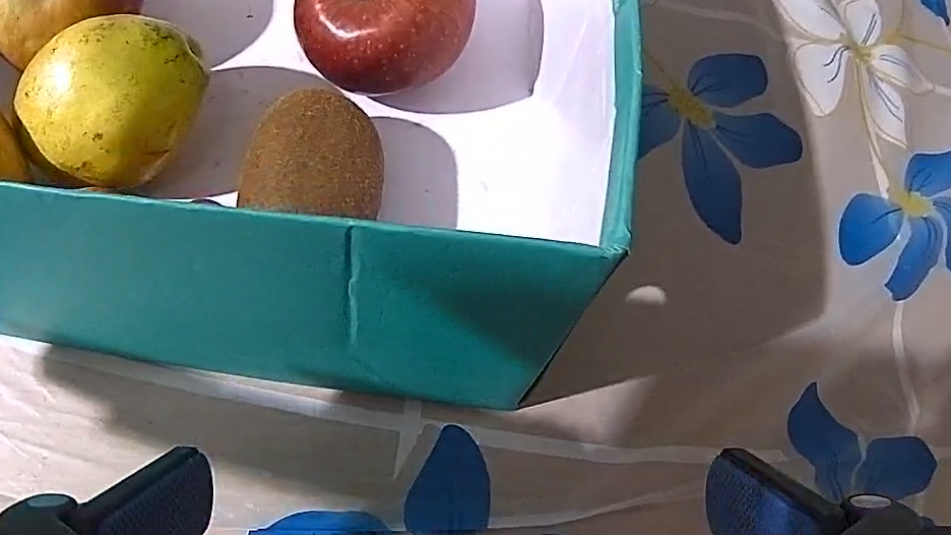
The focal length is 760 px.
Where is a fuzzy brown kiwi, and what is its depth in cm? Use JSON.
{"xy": [312, 151], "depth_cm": 23.5}
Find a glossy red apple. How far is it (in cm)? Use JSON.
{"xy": [384, 3], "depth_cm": 24.6}
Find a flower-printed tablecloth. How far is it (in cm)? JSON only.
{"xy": [902, 219], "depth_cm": 29.9}
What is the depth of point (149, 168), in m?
0.236
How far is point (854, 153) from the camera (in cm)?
31.5
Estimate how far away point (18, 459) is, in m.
0.214
